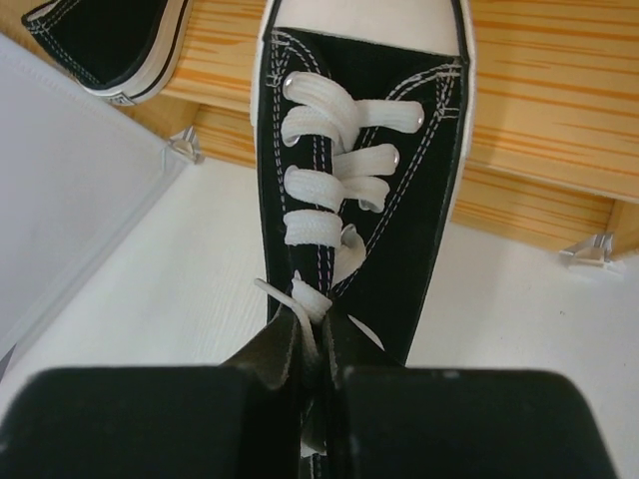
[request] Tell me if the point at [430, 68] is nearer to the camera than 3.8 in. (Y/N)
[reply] N
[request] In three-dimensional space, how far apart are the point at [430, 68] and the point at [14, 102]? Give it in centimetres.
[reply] approximately 33.3 cm
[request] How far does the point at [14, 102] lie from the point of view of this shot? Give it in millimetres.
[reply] approximately 306 mm
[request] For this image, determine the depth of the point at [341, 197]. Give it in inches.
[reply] approximately 4.9 in
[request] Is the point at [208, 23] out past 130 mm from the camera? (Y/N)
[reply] Y
